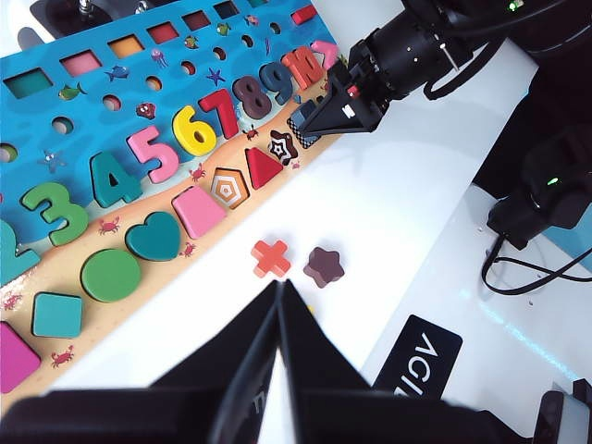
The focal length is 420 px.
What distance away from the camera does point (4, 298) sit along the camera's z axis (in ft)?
0.898

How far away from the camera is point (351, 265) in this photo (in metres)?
0.441

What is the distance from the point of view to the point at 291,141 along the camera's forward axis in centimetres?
46.0

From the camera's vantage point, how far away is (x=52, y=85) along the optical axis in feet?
1.049

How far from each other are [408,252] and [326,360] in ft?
1.398

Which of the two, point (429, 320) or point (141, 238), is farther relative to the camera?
point (429, 320)

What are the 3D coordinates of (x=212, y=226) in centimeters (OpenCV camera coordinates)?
(-8.0, 0.2, 36.7)

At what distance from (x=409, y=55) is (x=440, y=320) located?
33.2 centimetres

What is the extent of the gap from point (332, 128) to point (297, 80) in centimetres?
17.1

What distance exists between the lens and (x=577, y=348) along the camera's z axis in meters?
0.609

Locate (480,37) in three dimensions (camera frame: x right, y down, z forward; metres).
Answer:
(0.123, -0.130, 0.295)

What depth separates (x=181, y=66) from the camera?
393 mm

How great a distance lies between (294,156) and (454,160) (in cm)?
27.8

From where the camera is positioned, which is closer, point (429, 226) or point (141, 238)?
point (141, 238)

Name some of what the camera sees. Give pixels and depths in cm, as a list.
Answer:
- red cross block (270,258): 38.9 cm
- white table (388,213): 50.0 cm
- dark brown star block (324,266): 40.6 cm

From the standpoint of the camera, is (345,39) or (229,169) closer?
(229,169)

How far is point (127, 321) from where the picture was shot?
31.7cm

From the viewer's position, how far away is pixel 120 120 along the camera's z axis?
344 millimetres
